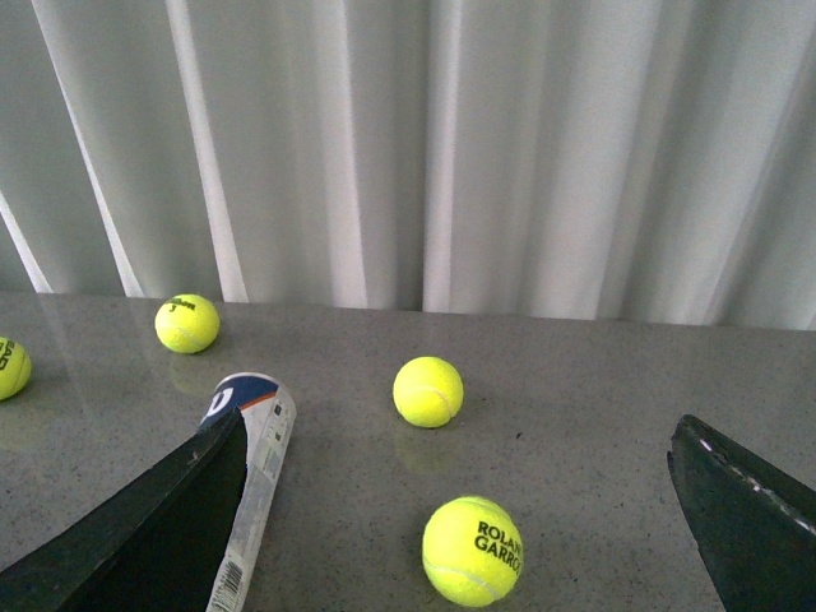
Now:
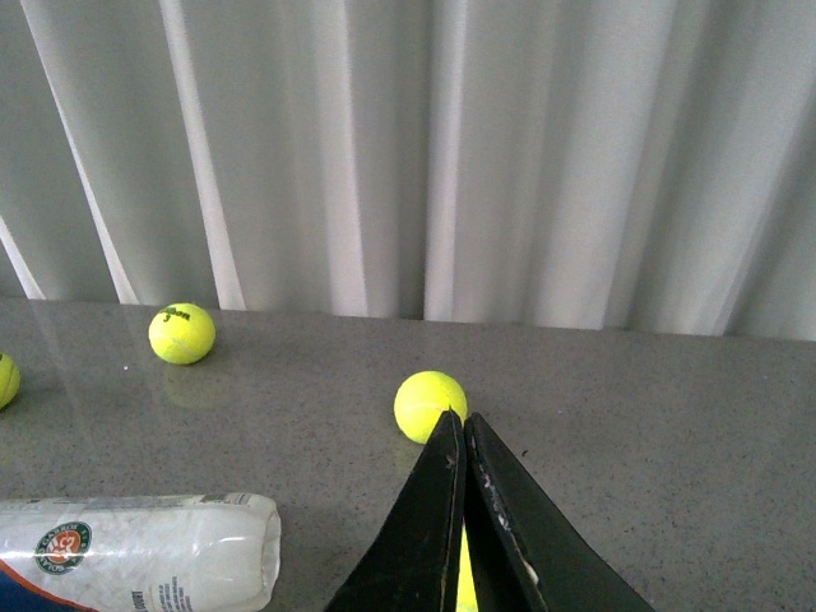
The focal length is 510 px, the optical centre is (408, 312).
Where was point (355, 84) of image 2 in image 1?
[354, 81]
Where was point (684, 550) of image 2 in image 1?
[670, 524]
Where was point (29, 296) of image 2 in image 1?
[38, 290]
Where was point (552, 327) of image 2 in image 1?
[547, 317]
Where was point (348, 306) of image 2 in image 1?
[349, 298]
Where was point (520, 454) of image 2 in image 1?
[515, 436]
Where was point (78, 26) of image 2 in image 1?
[87, 26]
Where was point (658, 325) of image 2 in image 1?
[650, 316]
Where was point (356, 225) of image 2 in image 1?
[356, 218]
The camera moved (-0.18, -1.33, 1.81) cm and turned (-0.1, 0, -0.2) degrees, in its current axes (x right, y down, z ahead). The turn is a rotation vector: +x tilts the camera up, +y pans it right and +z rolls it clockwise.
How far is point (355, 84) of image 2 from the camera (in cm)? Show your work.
Match in image 1: (354, 81)
Lens distortion: small
With the camera's turn undone = (354, 81) rotated by (0.1, 0, 0.2) degrees = (355, 80)
Shift in y = 80 - 84 = -4 px, too small to triangulate
Depth by eye: about 52.4 cm
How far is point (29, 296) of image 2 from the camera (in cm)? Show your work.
Match in image 1: (38, 290)
Lens distortion: small
With the camera's turn undone = (38, 290) rotated by (0.1, 0, 0.2) degrees = (38, 288)
Shift in x = 38 - 29 = 9 px, too small to triangulate
Depth by eye: about 72.8 cm
